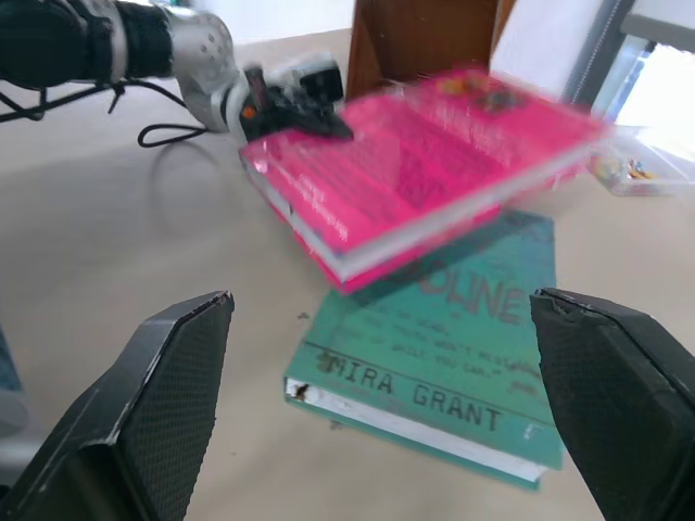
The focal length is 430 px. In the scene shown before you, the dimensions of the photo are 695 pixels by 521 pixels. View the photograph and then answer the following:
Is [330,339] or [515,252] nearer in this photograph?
[330,339]

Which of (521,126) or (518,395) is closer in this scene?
(518,395)

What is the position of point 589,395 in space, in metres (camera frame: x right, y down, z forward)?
(0.044, 0.024, 0.075)

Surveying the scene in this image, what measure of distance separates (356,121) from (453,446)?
0.27 meters

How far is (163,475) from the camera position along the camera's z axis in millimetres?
64

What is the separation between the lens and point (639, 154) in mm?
534

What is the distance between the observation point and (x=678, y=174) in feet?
1.68

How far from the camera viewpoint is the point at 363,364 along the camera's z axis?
0.875 ft

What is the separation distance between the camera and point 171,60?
0.36 metres

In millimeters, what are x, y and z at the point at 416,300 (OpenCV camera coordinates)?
(53, 28, 307)

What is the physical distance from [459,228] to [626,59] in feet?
2.34

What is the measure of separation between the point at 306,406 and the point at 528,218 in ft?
0.85

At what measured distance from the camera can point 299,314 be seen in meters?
0.33

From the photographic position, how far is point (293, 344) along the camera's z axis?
0.31m

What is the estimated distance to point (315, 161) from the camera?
1.080ft

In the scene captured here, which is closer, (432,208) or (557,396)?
(557,396)

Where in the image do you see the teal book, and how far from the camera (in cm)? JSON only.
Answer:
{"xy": [455, 359], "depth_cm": 27.4}

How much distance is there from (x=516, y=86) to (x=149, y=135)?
40.5 centimetres
